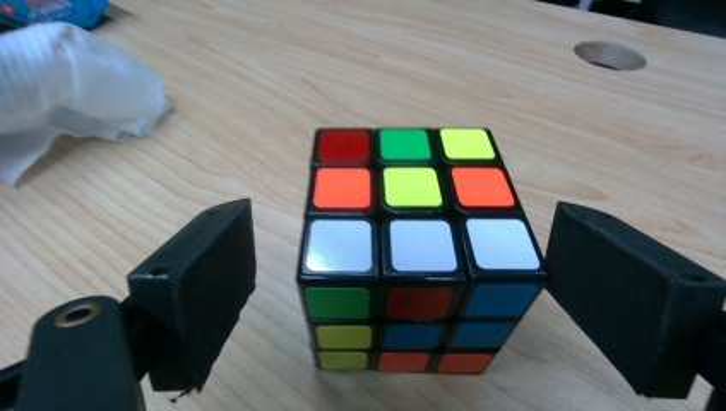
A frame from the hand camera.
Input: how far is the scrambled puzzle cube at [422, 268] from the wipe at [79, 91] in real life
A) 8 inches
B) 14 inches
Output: A
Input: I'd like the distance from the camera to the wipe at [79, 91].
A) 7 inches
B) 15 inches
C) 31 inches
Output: A
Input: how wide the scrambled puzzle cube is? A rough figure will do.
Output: 2 inches
